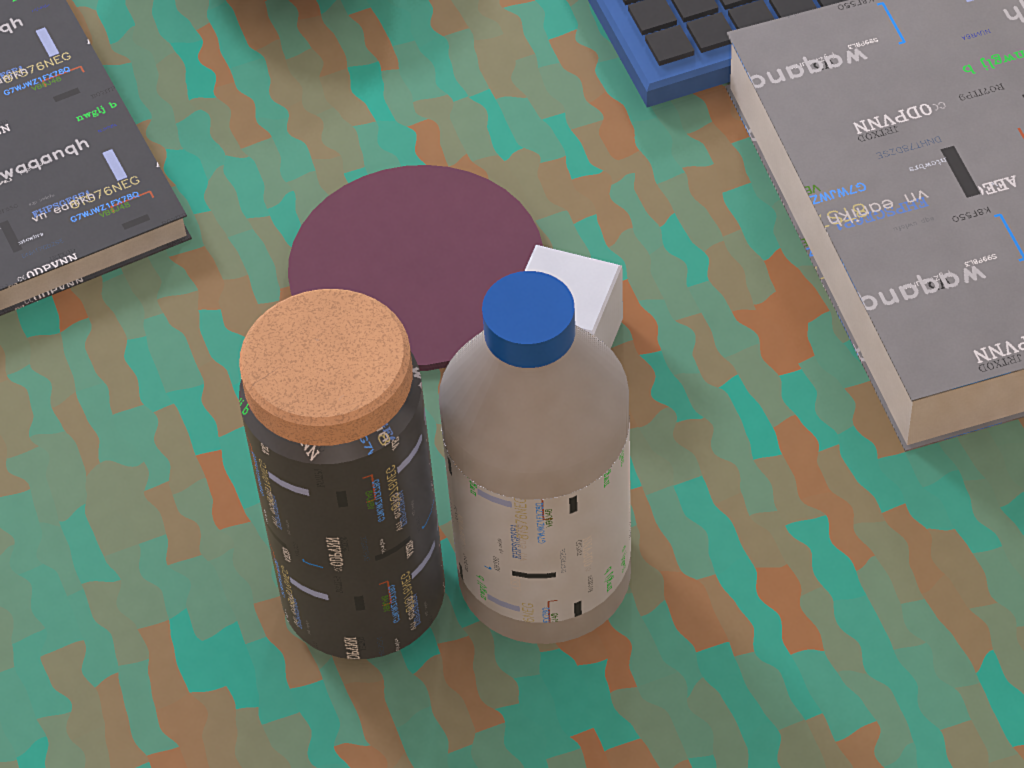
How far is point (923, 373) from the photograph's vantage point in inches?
39.54

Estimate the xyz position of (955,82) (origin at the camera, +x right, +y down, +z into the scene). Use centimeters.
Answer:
(17.9, -12.2, 108.9)

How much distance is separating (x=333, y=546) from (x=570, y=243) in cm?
22.7

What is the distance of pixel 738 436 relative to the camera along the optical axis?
1032 mm

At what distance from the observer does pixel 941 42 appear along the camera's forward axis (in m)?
1.102

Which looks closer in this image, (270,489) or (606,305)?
(270,489)

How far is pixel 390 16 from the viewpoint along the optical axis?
1171 mm

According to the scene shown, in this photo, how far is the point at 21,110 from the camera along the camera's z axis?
1.126 meters

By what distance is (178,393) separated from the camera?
1.055 metres

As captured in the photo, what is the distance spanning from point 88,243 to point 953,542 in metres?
0.362

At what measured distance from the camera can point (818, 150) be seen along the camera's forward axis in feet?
3.514

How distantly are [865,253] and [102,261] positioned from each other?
12.04 inches

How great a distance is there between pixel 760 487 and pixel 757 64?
7.41 inches

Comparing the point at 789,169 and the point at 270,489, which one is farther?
the point at 789,169

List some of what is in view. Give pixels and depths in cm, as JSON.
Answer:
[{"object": "coaster", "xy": [417, 250], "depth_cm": 108.8}]

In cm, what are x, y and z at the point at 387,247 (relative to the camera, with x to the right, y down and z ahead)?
(-5.0, -5.5, 108.9)

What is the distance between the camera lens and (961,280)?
1.029 metres

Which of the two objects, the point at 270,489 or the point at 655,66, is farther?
the point at 655,66
